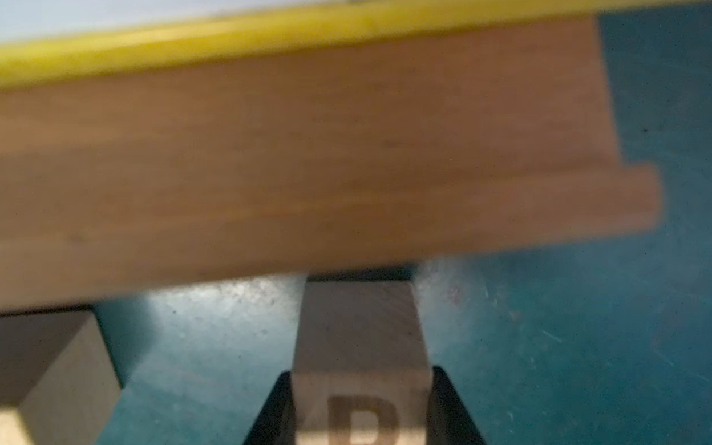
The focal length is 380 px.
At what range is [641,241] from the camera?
0.358ft

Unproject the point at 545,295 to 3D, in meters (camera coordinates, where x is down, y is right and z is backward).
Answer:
(0.019, 0.055, -0.115)

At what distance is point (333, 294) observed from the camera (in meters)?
0.101

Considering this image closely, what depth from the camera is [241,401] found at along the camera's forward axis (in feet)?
0.411

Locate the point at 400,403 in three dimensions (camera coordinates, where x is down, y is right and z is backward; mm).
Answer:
(35, 9, -85)

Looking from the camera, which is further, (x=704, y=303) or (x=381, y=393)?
(x=704, y=303)

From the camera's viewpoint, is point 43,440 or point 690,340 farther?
point 690,340

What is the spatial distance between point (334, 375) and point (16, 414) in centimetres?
7.0

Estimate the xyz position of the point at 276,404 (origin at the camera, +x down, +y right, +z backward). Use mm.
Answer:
(36, -17, -86)

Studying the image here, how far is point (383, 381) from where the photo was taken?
0.083 m

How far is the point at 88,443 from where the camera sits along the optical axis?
106 mm

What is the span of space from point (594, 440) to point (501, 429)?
0.034 metres

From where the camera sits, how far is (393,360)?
8.5 cm

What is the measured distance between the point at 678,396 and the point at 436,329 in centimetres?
8.8

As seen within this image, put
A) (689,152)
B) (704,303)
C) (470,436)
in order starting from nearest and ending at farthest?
(470,436) < (689,152) < (704,303)

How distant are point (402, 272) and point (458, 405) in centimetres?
3.4

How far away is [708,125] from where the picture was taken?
0.096m

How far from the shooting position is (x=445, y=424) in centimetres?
8.1

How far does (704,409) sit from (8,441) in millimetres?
201

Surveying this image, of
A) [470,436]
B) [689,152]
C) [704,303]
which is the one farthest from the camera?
[704,303]

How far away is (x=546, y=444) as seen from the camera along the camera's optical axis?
140 millimetres

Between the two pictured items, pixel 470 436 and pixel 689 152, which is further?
pixel 689 152

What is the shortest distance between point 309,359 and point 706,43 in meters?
0.114
